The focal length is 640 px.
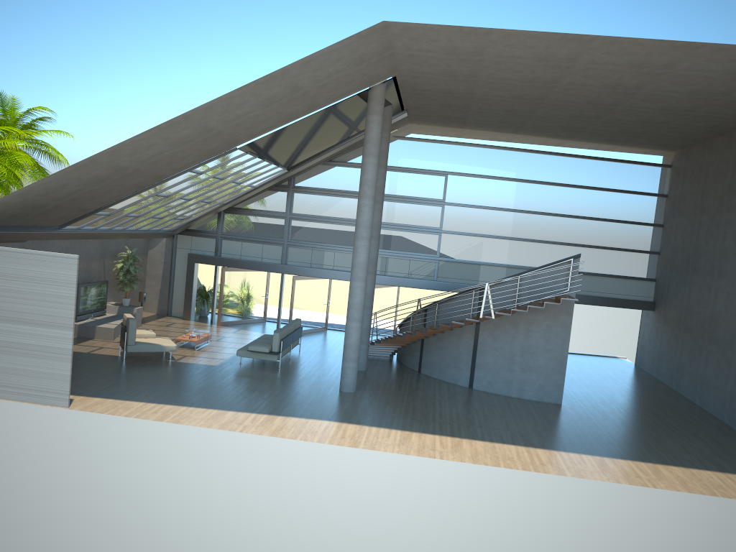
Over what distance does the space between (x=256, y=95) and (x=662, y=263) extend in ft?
48.5

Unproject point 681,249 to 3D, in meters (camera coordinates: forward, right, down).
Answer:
(18.99, 9.33, -0.78)

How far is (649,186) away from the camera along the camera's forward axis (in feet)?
67.7

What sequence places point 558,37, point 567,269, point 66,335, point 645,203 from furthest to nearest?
point 645,203, point 567,269, point 66,335, point 558,37

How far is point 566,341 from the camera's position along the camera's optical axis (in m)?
15.2

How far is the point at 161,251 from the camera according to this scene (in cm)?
2227

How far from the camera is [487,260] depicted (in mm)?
20480

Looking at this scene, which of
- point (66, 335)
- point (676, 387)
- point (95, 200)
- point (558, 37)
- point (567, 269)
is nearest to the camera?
point (558, 37)

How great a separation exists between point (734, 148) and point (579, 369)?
773 centimetres

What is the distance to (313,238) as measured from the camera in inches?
819

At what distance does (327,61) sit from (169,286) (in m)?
13.3

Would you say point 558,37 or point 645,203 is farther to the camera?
point 645,203

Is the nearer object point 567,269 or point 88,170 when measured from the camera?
point 88,170

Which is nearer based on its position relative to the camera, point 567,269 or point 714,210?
point 567,269

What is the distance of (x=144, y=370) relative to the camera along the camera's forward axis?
47.9ft

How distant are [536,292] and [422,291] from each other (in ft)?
85.0

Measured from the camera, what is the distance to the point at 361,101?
14755 millimetres

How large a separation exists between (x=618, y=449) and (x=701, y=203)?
355 inches

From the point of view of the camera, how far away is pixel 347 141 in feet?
60.6

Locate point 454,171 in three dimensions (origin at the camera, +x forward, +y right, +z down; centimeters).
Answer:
(2026, 275, -332)

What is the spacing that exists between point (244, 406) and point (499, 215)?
11.2m

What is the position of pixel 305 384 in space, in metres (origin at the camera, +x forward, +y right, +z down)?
(14.74, -1.45, 2.52)

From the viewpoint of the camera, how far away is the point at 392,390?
49.2 ft
